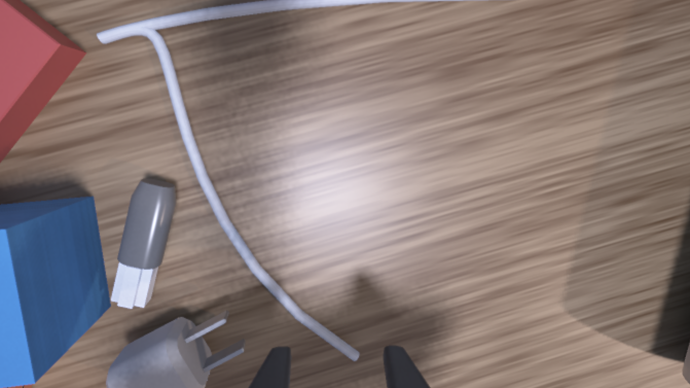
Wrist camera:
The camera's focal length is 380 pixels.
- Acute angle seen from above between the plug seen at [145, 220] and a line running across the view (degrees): 74 deg
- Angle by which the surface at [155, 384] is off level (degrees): 0 deg
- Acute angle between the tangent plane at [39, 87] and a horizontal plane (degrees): 90 deg
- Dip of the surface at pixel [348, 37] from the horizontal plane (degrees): 0 deg
